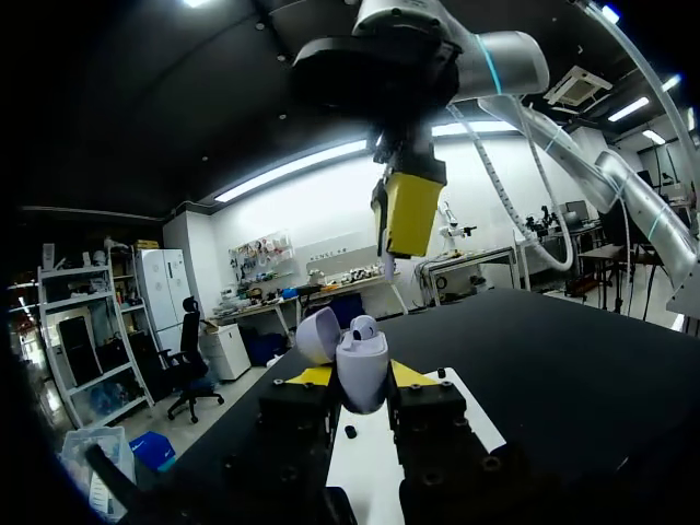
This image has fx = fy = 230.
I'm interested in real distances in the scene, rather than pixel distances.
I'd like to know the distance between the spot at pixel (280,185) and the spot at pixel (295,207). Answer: around 1.6 feet
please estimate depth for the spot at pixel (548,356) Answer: around 0.8 feet
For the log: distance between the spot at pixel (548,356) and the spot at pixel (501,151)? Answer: around 12.1 feet
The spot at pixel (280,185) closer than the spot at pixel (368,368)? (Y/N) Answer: N
